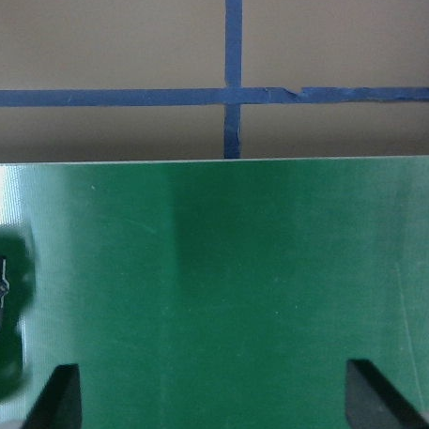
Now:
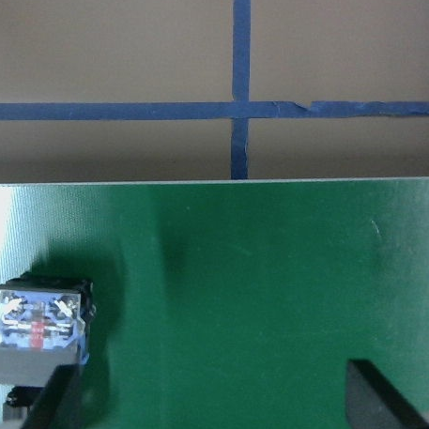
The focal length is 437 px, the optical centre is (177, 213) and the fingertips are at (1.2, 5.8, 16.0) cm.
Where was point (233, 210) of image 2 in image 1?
[228, 189]
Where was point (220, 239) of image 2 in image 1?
[216, 219]
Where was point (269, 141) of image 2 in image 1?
[261, 126]
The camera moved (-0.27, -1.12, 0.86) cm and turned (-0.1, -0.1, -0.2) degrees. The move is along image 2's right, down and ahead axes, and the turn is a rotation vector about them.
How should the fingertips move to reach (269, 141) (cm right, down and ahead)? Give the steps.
Same point in image 1: (261, 126)
Lens distortion: small
Without the rotation = (261, 126) rotated by (0.1, 0.1, 0.2) degrees = (262, 125)
Parallax in y = 125 - 141 = -16 px
Pixels from centre = 125 - 213 = -88 px
Depth = (focal length * move down - pixels from centre * move ahead) / parallax = (437 * (-1.12) - (-88) * 0.86) / (-16) = (-489.44 - (-75.68)) / (-16) = -413.76 / (-16) = 25.9 cm
Right of the camera = (x - centre x) * depth / focal length = (269 - 177) * 25.9 / 437 = 5.5 cm
Down from the camera = (y - centre y) * depth / focal length = (141 - 213) * 25.9 / 437 = -4.3 cm
Offset = (right, down, depth) - fingertips = (5.5, -4.3, 25.9) - (1.2, 5.8, 16.0) = (4.3, -10.1, 9.9) cm
Between the fingers? no
